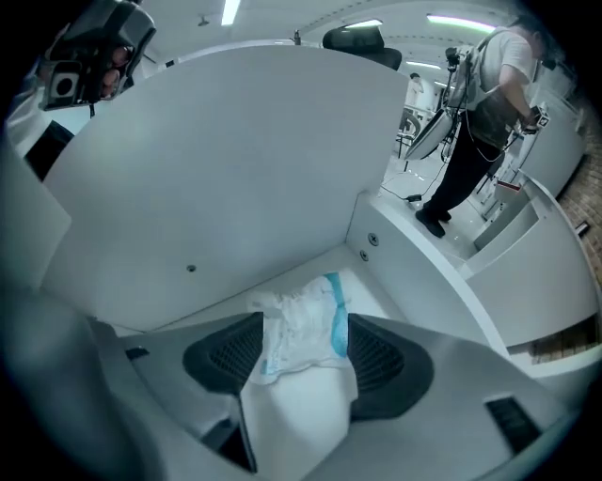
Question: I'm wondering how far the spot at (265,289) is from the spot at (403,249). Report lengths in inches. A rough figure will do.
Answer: 6 inches

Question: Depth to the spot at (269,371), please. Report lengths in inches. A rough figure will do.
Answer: 4 inches

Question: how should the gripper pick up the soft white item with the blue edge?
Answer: pinch it gently and lift slowly

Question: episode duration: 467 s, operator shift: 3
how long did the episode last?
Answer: 467 s

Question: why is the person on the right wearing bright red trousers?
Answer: the person's trousers are actually black, not red.

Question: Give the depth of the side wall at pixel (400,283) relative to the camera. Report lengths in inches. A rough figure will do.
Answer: 5 inches

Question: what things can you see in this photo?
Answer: gripper fingers, a soft white and blue item, white panels, a person, ceiling lights, a brick surface

